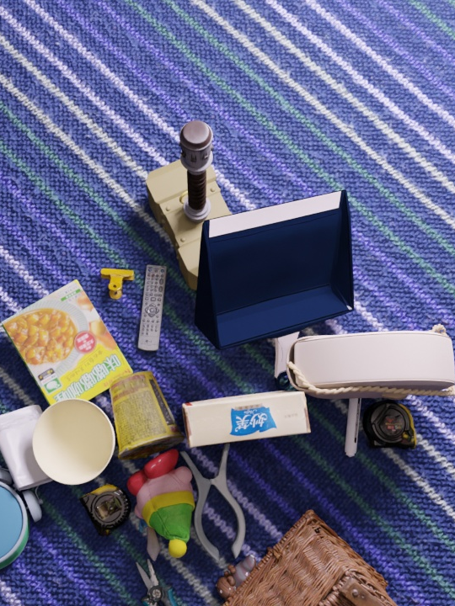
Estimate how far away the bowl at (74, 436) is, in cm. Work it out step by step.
Endpoints: (74, 399), (74, 485)
Real size: about 12.4 cm
Size in pixels = 485 - 399 = 86 px
Focal length: about 770 px
Depth = focal length * real size / size in pixels = 770 * 12.4 / 86 = 111.0 cm
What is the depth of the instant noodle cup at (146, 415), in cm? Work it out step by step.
Endpoints: (125, 376), (155, 453)
Real size: about 11.9 cm
Size in pixels = sqrt((155 - 125)^2 + (453 - 376)^2) = 83 px
Depth = focal length * real size / size in pixels = 770 * 11.9 / 83 = 110.4 cm
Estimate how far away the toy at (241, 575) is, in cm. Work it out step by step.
Endpoints: (254, 553), (219, 595)
Real size: about 7.8 cm
Size in pixels = sqrt((254 - 219)^2 + (595 - 553)^2) = 55 px
Depth = focal length * real size / size in pixels = 770 * 7.8 / 55 = 109.2 cm
